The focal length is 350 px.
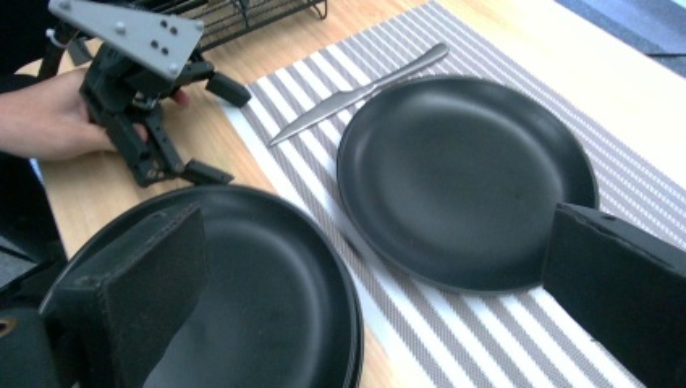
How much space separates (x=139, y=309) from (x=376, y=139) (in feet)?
0.93

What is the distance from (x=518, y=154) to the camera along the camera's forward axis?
318mm

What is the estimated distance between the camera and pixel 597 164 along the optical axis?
1.065 feet

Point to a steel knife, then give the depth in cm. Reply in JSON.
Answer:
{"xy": [356, 92], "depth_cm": 36.9}

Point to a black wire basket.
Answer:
(243, 16)

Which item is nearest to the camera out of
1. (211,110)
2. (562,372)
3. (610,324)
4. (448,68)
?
(610,324)

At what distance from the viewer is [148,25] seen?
0.758ft

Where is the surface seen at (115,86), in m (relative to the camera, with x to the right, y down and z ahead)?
(-0.163, -0.078, 0.252)

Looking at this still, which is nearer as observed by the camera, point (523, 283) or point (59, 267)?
point (523, 283)

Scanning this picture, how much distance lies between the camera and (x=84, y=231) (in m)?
0.30

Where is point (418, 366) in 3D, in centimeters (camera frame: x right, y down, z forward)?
(5.4, 12.2, 24.7)

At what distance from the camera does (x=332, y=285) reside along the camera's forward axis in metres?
0.25

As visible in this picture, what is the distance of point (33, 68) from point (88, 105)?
0.22m

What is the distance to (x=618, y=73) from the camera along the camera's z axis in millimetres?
380

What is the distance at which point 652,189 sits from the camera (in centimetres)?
31.1

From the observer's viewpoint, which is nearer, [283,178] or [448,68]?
[283,178]

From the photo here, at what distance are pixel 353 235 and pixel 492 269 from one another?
0.364ft

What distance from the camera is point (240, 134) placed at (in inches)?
13.67

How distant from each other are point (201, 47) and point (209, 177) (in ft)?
0.52
